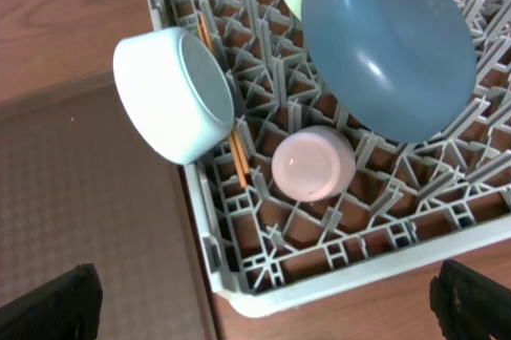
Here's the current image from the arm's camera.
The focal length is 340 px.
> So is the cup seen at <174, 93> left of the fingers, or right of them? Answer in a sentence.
With the gripper as reference, the cup seen at <174, 93> sits to the left.
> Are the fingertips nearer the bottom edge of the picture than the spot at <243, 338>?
No.
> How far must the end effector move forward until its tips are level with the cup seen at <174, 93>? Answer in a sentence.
Only counting the approach direction, the cup seen at <174, 93> is forward of the fingertip plane by 17.8 cm.
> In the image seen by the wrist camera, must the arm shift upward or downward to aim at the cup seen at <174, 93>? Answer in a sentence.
In the gripper's camera frame, the direction toward the cup seen at <174, 93> is up.
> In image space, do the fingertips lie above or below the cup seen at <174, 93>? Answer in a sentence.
The fingertips appear below the cup seen at <174, 93> in the 2D image.
